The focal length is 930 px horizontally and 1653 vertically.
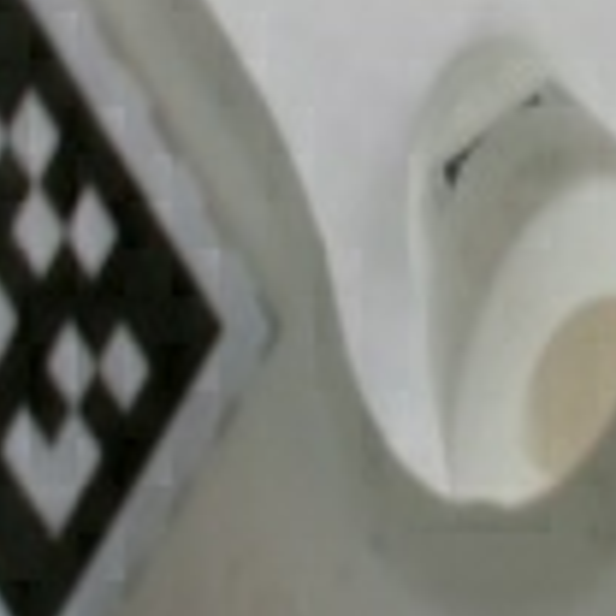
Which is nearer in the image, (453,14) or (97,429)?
(97,429)

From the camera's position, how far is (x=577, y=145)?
0.133 m

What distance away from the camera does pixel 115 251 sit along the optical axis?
0.063 meters

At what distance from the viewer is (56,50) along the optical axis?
0.062 meters

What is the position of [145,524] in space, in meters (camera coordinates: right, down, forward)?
(-0.011, 0.009, 0.067)

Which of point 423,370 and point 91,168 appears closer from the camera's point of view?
point 91,168

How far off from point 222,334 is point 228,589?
0.036 feet

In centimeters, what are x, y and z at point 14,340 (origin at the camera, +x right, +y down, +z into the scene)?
(-1.9, 0.1, 6.5)

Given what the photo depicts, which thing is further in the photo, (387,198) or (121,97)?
(387,198)

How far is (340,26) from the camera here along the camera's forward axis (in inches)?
8.25

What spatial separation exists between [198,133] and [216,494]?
0.047ft

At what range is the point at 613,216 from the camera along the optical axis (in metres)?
0.119

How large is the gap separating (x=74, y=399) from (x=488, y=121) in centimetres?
12.0

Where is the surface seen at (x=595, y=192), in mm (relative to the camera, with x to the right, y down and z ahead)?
(38, -9, 120)

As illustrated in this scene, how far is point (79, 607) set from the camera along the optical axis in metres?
0.069

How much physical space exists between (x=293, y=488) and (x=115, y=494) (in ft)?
0.040

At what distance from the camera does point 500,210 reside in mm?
132

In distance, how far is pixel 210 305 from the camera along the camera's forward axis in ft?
0.209

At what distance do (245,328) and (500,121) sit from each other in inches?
4.25

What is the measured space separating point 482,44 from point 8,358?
0.159m

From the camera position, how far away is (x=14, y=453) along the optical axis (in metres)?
0.067
